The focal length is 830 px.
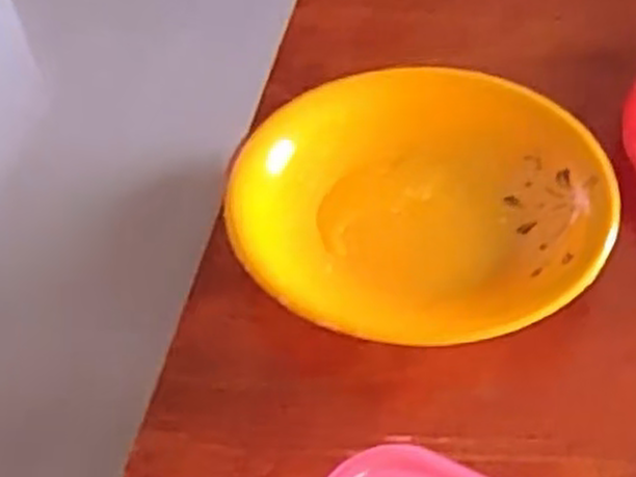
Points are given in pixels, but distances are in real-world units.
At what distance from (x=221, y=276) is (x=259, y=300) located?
30 millimetres

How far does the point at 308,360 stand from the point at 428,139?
0.645 feet

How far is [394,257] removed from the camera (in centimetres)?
54.6

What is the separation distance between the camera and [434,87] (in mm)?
621

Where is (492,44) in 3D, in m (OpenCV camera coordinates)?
(0.154, -0.168, 0.727)

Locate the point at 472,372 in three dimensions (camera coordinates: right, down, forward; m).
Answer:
(0.092, 0.079, 0.477)

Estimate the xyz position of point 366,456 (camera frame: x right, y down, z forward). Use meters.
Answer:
(0.022, 0.098, 0.367)

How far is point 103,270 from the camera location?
2.567 meters

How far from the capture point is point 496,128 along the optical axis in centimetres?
60.0

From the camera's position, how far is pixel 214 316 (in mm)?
530

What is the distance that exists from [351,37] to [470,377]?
1.226ft

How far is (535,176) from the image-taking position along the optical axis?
0.571 m

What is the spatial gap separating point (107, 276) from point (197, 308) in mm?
2113

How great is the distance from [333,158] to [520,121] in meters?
0.138

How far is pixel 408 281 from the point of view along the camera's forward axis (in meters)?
0.528

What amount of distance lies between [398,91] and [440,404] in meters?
0.256

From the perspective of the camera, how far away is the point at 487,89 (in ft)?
2.008

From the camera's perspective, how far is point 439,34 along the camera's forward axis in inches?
29.49
